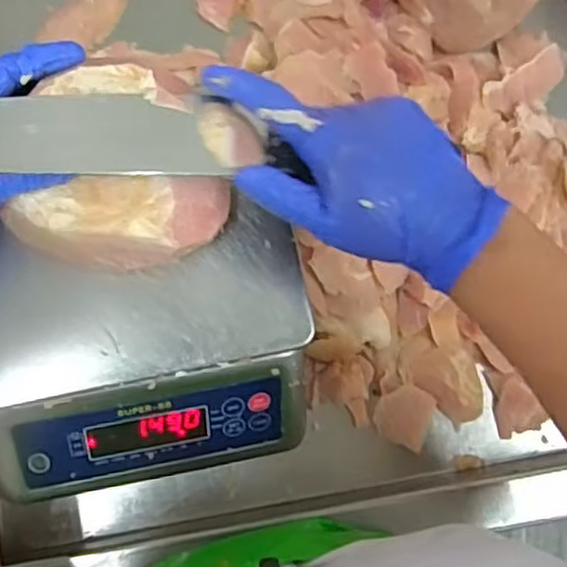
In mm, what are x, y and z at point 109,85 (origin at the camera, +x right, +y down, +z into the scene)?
(-94, -106, 358)

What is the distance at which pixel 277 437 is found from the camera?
51.1 centimetres

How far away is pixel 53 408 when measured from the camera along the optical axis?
44.0 cm

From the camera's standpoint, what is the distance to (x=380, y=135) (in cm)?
37.3

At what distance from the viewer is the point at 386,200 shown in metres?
0.364

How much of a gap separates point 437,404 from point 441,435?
0.083 feet

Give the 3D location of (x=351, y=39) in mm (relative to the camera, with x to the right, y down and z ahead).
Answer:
(54, -206, 585)

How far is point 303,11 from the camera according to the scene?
589mm

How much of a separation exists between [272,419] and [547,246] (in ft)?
0.740

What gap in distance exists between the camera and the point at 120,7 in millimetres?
569

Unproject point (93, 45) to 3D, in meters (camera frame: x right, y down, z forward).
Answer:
(-0.160, -0.198, 0.556)

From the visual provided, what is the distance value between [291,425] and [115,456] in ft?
0.425

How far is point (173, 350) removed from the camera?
17.10 inches

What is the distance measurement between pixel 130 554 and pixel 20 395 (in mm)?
152

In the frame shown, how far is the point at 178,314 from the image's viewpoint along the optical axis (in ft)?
1.449

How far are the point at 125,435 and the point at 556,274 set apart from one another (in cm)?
29.3

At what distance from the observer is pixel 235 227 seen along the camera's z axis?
45.3 centimetres

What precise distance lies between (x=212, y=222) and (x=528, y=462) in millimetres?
332
